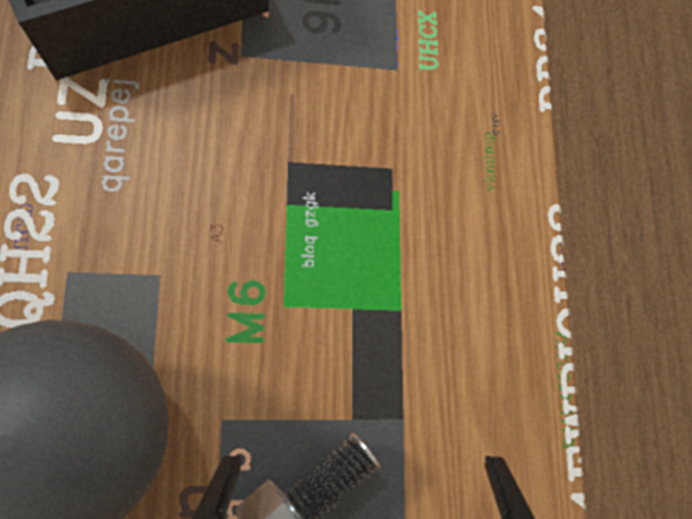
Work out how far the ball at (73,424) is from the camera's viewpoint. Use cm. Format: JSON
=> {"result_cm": 14.3}
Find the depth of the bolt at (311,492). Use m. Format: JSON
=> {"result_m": 0.191}
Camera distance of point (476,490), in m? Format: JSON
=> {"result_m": 0.217}
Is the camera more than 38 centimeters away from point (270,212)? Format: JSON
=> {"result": false}
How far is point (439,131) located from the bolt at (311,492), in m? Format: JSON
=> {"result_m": 0.155}
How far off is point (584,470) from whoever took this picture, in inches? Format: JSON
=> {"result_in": 43.5}
